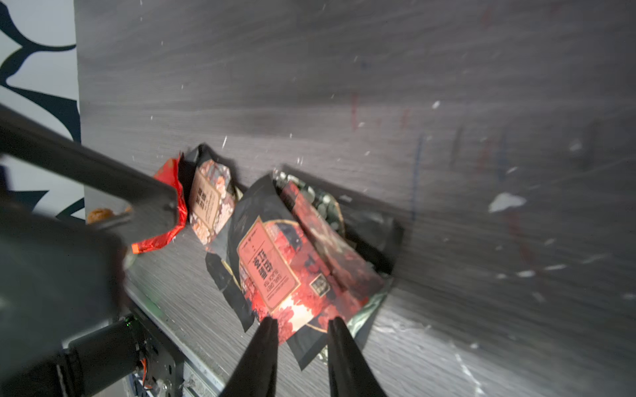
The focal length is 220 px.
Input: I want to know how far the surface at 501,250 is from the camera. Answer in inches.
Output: 3.6in
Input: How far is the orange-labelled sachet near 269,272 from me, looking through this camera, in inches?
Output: 5.2in
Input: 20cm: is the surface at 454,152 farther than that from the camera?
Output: no
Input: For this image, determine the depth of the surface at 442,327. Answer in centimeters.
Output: 10.7cm
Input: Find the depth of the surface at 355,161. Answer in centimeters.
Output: 12.4cm
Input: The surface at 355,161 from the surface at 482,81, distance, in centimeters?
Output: 6.2cm
